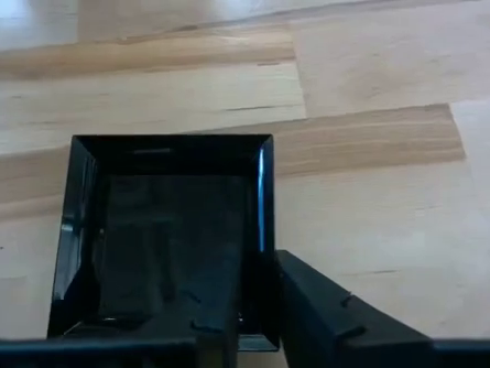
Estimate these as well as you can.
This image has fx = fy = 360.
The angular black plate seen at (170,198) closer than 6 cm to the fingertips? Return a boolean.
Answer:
True
